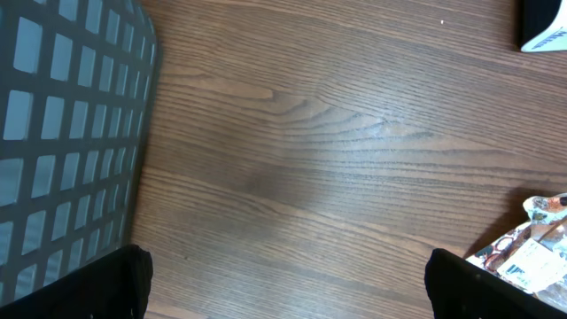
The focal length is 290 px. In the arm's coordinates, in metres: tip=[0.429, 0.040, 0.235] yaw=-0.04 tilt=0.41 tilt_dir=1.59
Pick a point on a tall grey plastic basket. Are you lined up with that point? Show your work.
Tall grey plastic basket: pixel (80, 50)
Spot straight below the gripper: (289, 179)
Gap right in the picture ≈ -0.139 m
Gap up in the picture ≈ 0.102 m
Picture right, in the arm's axes = (cos(yaw), sin(yaw)) = (cos(-0.04), sin(-0.04)) = (0.999, -0.040)
Picture up, in the arm's axes = (-sin(yaw), cos(yaw)) = (0.040, 0.999)
Move = gap right × picture right + gap up × picture up = -0.139 × (0.999, -0.040) + 0.102 × (0.040, 0.999) = (-0.135, 0.107) m
Goal = tip + move = (0.429, 0.040) + (-0.135, 0.107) = (0.294, 0.147) m
Length of the move = √((-0.135)² + 0.107²) = 0.172 m
Lined up (within 0.02 m)? 0.172 ≥ 0.02, so no
